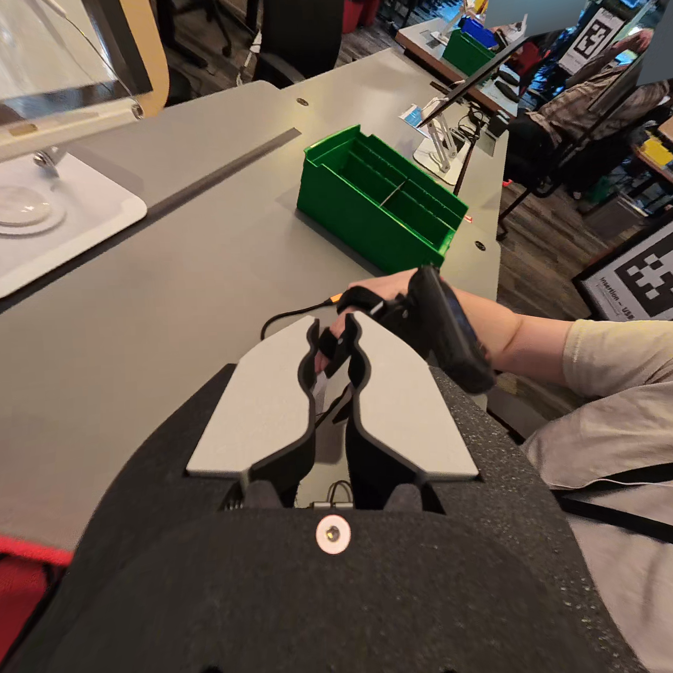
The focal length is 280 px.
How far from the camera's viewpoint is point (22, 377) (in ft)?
0.858

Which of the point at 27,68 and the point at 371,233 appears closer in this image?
the point at 27,68

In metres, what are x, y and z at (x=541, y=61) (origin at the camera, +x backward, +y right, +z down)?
(-3.269, 2.376, -3.184)

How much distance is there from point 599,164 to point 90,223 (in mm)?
4974

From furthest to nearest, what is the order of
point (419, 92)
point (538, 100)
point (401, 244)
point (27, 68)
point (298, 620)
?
point (538, 100)
point (419, 92)
point (401, 244)
point (27, 68)
point (298, 620)

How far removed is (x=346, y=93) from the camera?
958mm

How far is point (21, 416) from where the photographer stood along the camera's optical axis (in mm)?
248

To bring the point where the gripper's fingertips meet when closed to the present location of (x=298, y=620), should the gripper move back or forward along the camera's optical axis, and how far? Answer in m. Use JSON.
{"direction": "back", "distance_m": 0.104}

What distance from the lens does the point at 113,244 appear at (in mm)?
358

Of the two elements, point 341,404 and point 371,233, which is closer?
point 341,404

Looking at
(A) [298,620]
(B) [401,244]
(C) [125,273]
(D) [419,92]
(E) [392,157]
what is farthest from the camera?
(D) [419,92]

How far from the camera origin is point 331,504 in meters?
0.306

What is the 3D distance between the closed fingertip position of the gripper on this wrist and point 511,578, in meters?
0.113

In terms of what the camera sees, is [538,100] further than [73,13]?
Yes

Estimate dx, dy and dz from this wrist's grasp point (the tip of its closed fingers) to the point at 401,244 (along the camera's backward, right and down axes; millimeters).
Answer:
(-325, 109, -145)

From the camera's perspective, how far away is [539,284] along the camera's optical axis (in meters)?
2.311

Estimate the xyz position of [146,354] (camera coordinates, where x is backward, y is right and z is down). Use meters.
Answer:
(-0.311, -0.209, 0.020)

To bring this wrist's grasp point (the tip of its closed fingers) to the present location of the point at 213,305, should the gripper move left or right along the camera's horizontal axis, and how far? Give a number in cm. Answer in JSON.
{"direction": "left", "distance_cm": 15.9}

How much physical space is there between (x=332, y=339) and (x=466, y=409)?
0.687 ft

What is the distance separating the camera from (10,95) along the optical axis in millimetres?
214

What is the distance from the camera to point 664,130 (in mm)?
3414

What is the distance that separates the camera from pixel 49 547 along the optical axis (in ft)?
0.718

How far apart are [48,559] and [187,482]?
0.265 meters

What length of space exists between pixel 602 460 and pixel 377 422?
43.0cm

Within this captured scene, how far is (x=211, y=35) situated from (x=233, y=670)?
11.077 feet

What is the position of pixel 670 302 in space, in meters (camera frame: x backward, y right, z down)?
(-0.622, 0.736, -0.074)

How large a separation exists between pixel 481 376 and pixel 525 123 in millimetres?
2117
